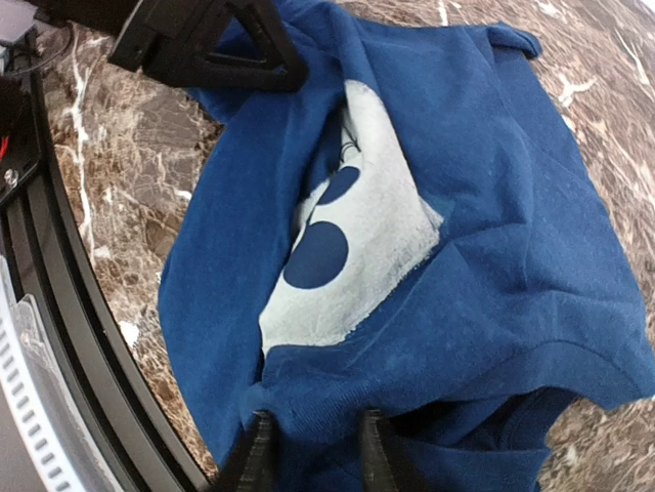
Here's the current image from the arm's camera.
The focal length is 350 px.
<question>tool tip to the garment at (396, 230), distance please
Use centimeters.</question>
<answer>Around 8.3 cm.</answer>
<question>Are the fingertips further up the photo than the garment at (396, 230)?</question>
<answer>No.</answer>
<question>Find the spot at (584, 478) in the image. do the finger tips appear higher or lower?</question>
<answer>Higher.</answer>
